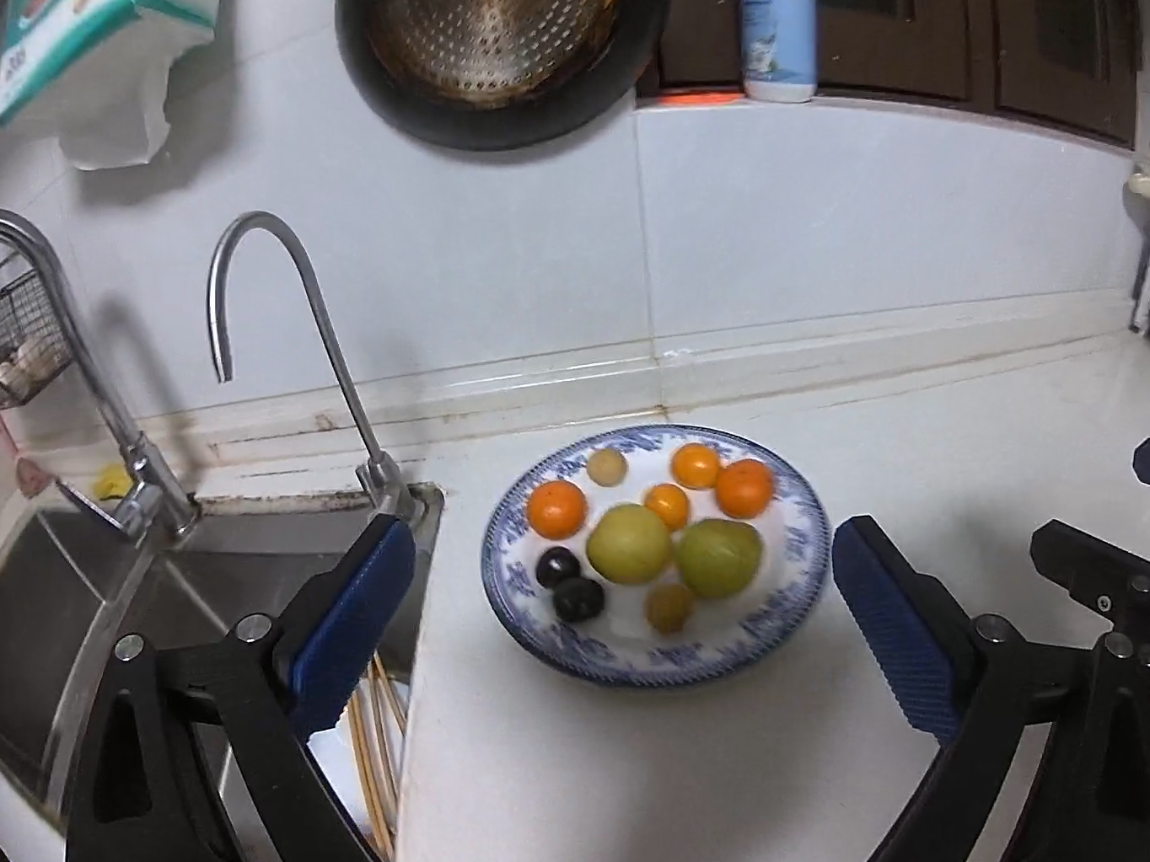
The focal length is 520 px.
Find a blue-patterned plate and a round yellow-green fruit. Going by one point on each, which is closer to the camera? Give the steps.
Blue-patterned plate: pixel (617, 650), depth ≈ 24.5 cm
Round yellow-green fruit: pixel (631, 540), depth ≈ 27.5 cm
Depths: 24.5 < 27.5
Closer to the camera: blue-patterned plate
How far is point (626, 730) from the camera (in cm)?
21.1
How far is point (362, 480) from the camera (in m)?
0.312
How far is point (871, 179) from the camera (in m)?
0.371
